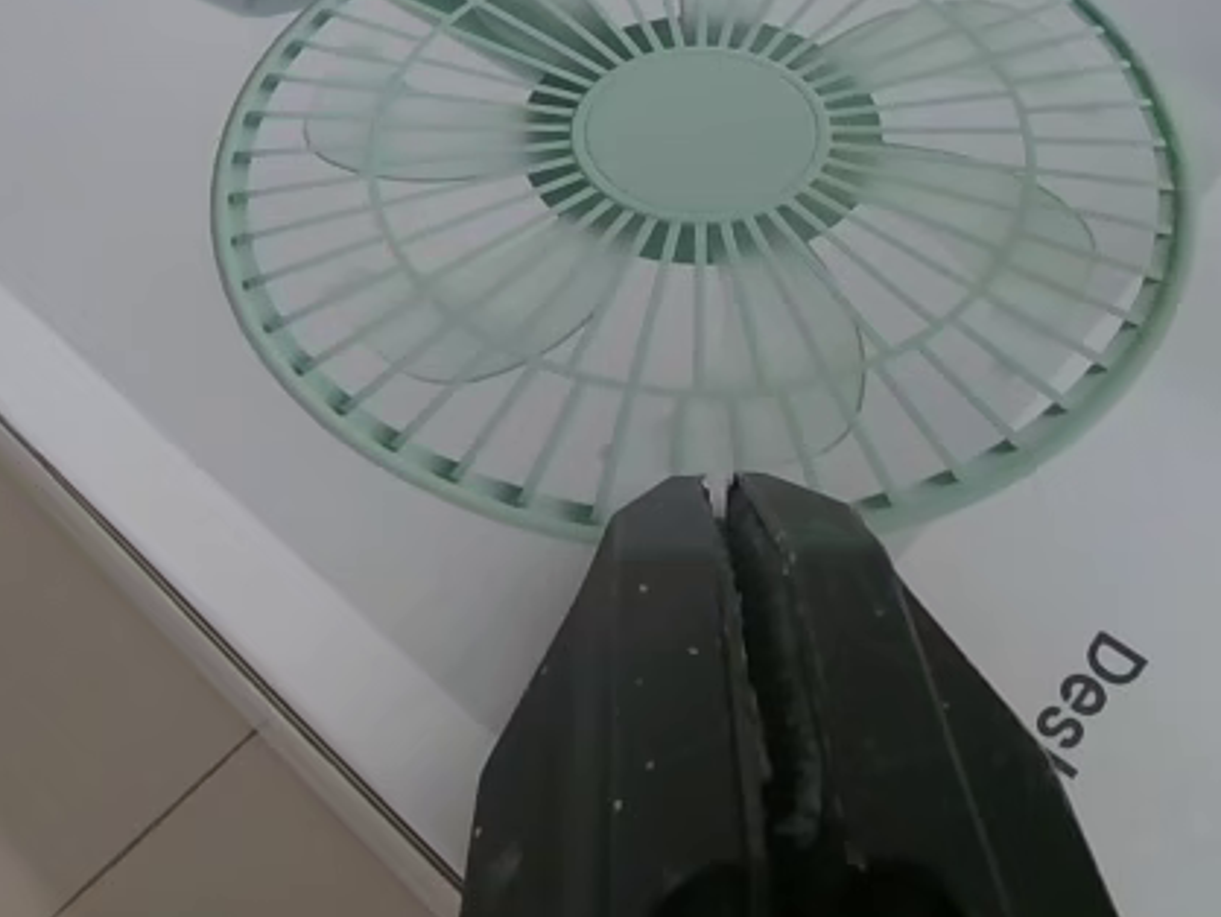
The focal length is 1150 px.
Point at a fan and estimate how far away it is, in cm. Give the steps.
Location: (647, 179)
Edges: (217, 221), (1175, 184)
Apparent size = √((1175 − 217)² + (221 − 184)²) = 959 px
True size ≈ 10.8 cm
Distance = focal length × true size ÷ apparent size = 1150 × 10.8 ÷ 959 = 13.0 cm
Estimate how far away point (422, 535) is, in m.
0.11
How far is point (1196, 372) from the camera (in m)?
0.11
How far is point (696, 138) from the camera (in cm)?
13.6
